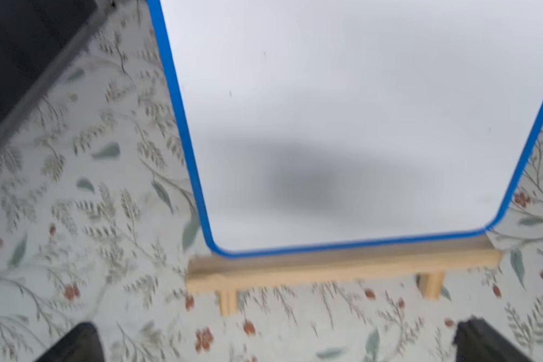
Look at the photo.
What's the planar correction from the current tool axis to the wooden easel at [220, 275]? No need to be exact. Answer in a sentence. You'd move 4 centimeters left and 11 centimeters down.
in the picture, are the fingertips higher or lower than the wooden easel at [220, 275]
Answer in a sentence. The fingertips are lower in the picture.
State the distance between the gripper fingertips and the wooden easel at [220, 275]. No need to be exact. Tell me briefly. Looks like 18 centimeters.
